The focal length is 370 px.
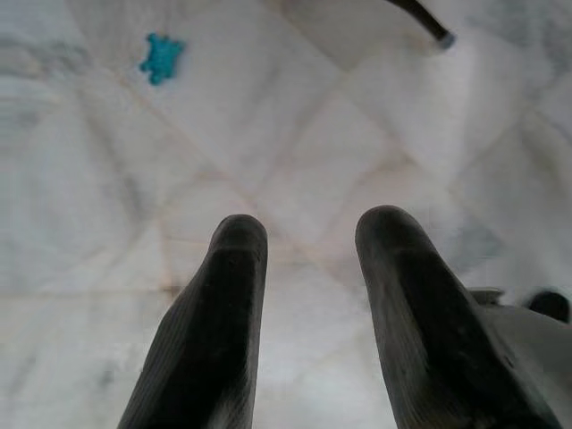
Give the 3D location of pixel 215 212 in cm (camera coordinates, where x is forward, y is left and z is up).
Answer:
(67.7, 12.8, 0.7)

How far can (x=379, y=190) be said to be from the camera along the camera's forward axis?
653mm

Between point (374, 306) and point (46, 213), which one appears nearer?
point (374, 306)

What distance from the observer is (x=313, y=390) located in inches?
25.86

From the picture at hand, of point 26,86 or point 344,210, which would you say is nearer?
point 344,210

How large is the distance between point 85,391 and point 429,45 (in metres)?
0.91

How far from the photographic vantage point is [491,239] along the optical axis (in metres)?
0.63

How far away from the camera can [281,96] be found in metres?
0.68

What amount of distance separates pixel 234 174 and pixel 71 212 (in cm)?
34.9

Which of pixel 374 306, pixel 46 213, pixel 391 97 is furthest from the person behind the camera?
pixel 46 213

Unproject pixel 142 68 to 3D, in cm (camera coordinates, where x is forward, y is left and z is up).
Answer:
(68.5, 26.8, 27.8)

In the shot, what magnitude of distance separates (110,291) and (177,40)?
498mm

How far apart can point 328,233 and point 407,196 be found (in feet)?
0.51

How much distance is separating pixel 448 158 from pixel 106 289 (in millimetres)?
679

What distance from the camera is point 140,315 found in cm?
68.7

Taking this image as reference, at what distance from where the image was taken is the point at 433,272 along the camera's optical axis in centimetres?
6.9

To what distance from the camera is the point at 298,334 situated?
2.169 feet

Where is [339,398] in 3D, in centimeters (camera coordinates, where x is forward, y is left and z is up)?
(65.2, -9.7, -32.5)

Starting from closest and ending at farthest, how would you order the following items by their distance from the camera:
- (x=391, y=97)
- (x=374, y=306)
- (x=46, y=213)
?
1. (x=374, y=306)
2. (x=391, y=97)
3. (x=46, y=213)

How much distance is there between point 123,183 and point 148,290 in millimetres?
211

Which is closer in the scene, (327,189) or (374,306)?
(374,306)

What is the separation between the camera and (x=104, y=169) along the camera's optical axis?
71.8cm

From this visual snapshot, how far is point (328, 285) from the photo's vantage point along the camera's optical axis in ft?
2.16
